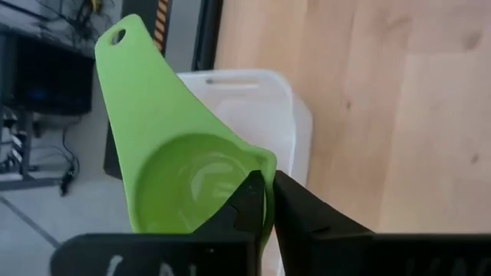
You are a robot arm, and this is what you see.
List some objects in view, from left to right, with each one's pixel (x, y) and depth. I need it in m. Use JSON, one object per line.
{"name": "black monitor", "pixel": [38, 74], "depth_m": 1.729}
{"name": "white plastic bin", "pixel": [261, 106], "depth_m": 0.272}

